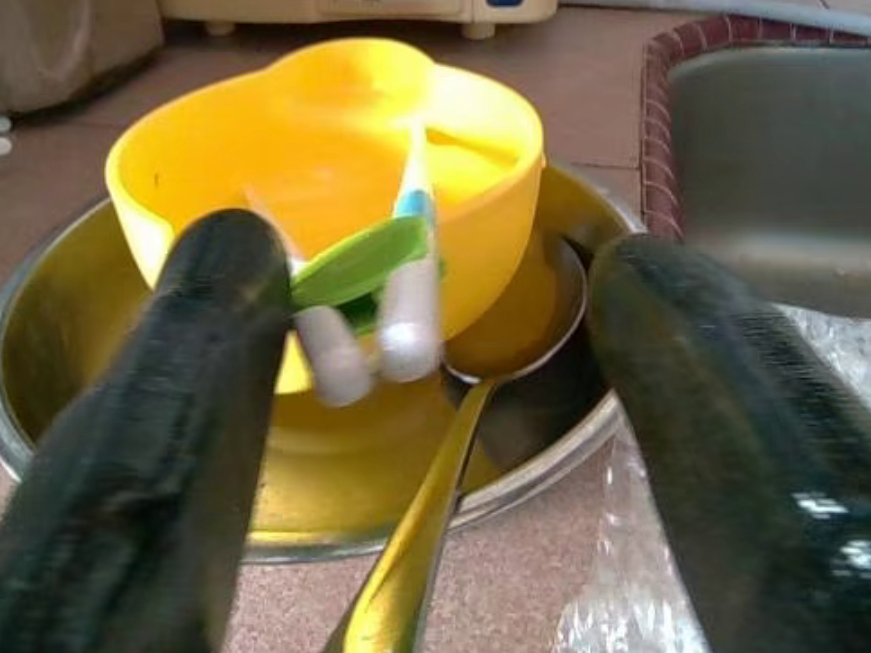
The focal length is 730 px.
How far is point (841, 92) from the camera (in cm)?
40.9
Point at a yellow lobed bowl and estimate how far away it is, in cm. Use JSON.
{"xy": [303, 135], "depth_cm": 23.6}
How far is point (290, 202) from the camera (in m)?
0.233
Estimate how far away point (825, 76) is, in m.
0.407
